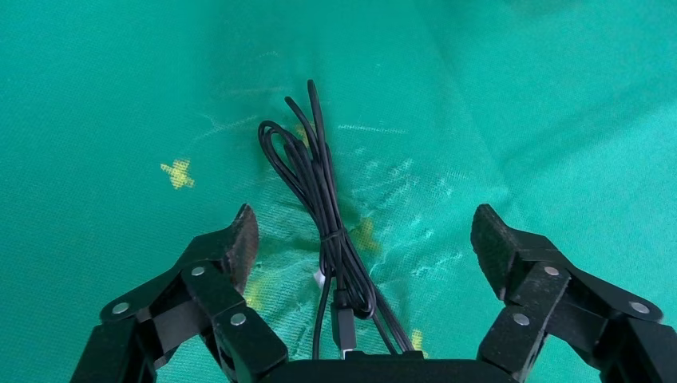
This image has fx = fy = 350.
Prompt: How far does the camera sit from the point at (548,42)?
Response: About 0.223 m from the camera.

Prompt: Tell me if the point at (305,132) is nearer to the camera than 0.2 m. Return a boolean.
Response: true

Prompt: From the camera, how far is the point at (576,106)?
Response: About 0.220 m.

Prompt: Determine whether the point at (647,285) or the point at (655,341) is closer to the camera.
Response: It looks like the point at (655,341) is nearer.

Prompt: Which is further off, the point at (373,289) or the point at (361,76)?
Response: The point at (361,76) is the more distant one.

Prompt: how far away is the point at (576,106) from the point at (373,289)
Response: Somewhere around 0.179 m.

